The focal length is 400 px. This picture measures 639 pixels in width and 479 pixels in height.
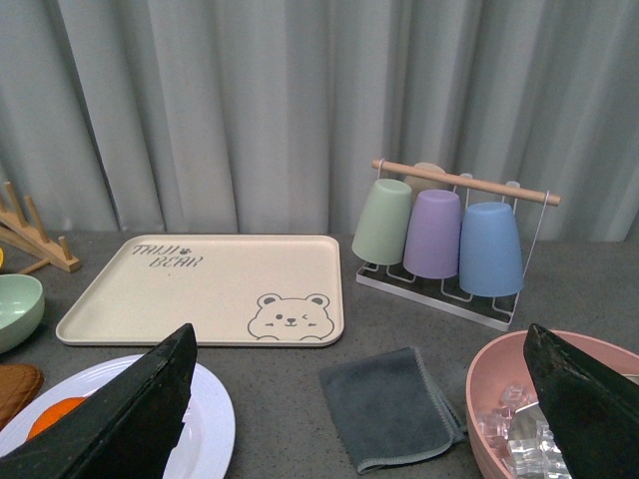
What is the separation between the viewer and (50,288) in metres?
0.625

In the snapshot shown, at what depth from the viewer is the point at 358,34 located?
620 mm

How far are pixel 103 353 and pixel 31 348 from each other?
0.320ft

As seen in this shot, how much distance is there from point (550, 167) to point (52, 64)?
0.860 metres

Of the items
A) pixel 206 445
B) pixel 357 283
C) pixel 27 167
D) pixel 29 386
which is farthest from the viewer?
pixel 27 167

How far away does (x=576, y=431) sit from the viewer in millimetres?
83

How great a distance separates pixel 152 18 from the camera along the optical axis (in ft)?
1.889

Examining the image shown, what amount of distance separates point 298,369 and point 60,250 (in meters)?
0.473

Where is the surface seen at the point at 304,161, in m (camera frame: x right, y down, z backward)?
(-0.029, -0.148, -0.703)

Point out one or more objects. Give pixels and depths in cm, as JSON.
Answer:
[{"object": "grey cloth", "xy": [394, 404], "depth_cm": 42.4}, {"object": "beige bear tray", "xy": [205, 290], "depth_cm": 61.5}]

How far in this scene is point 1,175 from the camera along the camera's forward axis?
723 mm

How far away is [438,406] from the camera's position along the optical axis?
1.377ft

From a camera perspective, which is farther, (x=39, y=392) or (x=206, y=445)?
(x=39, y=392)

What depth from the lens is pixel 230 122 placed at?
2.244 feet

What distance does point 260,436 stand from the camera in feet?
1.319

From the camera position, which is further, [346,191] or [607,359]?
[346,191]

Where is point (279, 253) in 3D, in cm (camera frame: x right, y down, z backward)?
(-7.3, 1.7, -70.8)

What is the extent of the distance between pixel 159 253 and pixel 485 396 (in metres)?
0.568
